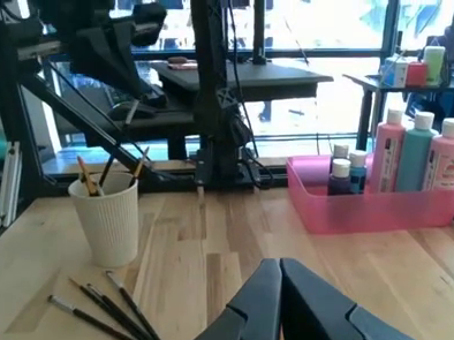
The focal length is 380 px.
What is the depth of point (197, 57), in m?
0.62
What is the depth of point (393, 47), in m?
3.44
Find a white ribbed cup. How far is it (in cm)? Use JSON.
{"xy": [107, 212], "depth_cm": 44.9}
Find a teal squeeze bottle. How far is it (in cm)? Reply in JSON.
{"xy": [417, 138], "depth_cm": 57.6}
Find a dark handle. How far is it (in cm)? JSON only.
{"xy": [125, 339], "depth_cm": 37.9}
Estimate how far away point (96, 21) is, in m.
0.39
